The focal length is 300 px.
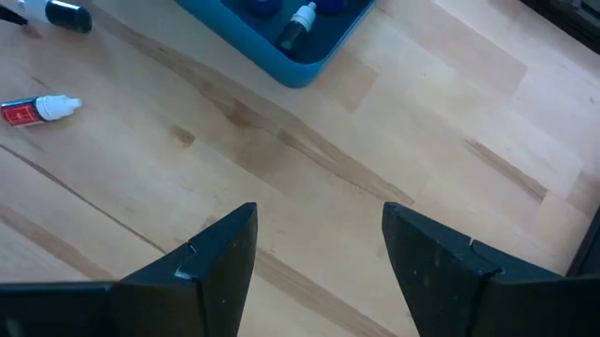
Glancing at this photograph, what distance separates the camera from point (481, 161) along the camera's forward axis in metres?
0.264

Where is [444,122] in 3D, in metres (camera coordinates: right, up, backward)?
(0.126, 0.040, -0.265)

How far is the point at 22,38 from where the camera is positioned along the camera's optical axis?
0.238 meters

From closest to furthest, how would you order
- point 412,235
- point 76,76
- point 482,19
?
point 412,235
point 76,76
point 482,19

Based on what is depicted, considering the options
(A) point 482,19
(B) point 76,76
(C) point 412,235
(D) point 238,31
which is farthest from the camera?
(A) point 482,19

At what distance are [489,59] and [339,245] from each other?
0.216 metres

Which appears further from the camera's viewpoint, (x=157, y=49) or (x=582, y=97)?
(x=582, y=97)

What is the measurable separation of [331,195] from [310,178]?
0.071 ft

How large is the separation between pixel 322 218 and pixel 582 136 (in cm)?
25.1

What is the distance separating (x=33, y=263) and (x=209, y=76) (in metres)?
0.191

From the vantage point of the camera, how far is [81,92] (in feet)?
0.781

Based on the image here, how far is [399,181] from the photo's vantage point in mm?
255

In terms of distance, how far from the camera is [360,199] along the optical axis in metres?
0.250

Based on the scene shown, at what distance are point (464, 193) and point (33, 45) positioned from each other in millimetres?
370

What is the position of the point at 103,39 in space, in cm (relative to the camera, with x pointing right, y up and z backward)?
(-15.8, 10.3, -24.4)

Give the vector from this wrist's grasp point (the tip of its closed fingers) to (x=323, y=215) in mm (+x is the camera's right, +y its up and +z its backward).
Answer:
(9, -20, -137)

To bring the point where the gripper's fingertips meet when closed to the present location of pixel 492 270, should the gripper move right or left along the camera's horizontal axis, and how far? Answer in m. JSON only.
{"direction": "right", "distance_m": 0.028}

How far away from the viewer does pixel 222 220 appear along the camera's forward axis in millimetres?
90

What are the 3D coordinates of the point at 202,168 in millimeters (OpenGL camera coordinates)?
(-77, -1, -241)

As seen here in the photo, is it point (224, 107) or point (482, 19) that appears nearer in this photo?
point (224, 107)

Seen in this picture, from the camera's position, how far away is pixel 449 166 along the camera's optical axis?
0.261 m

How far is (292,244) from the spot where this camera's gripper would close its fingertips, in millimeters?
140

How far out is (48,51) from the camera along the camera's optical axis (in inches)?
9.40

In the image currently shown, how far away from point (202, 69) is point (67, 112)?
10.5cm

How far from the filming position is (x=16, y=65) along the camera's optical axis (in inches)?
9.27

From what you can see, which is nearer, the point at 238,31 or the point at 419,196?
the point at 238,31

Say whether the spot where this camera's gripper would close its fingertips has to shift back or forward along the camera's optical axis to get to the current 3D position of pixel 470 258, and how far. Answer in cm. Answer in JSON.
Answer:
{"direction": "back", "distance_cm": 4.4}
